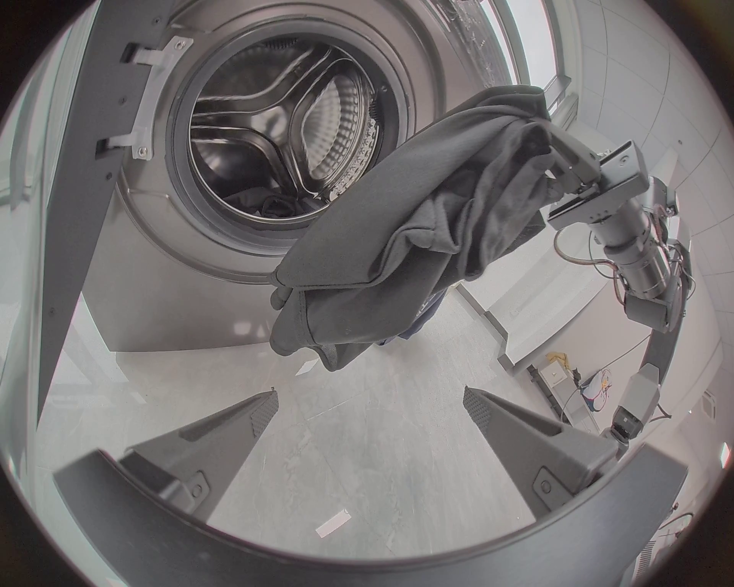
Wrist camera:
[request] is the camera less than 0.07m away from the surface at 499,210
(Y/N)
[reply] N
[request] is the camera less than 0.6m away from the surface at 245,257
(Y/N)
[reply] Y
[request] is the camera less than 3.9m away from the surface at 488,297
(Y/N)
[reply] Y
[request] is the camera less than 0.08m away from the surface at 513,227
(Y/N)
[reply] N
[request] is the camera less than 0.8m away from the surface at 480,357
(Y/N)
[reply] N
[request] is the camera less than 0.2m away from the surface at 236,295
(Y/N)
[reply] N
